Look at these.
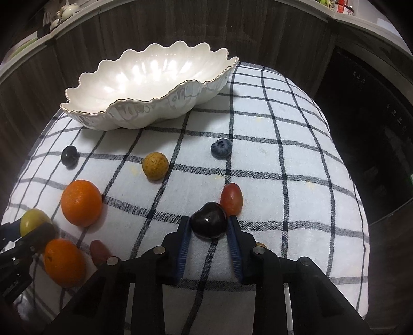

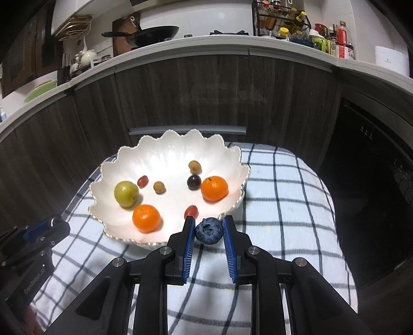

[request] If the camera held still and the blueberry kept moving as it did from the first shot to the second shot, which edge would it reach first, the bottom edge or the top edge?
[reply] the bottom edge
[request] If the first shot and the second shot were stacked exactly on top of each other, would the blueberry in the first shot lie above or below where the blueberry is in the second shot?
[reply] above
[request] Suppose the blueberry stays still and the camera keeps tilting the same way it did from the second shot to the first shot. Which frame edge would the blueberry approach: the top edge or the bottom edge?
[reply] the top edge
